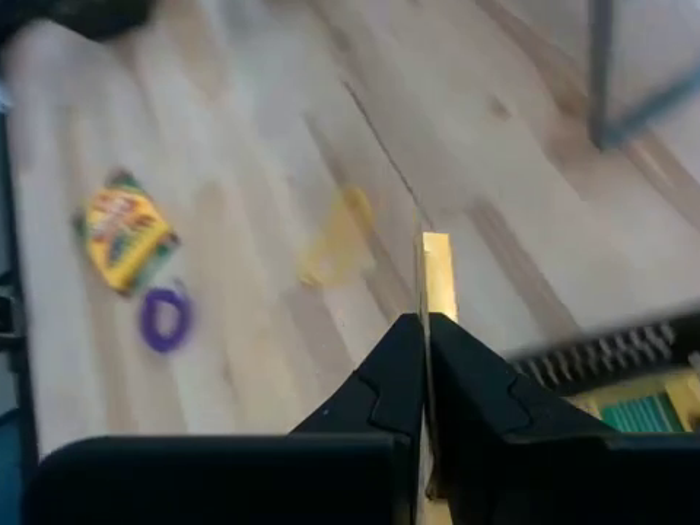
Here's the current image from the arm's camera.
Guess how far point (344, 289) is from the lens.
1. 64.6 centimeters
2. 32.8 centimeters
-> 2
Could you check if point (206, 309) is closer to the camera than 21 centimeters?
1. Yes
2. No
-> 2
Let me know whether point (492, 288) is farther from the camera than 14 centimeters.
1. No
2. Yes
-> 2
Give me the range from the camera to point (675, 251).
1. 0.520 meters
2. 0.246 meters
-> 2
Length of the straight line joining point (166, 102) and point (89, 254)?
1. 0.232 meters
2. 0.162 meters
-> 2
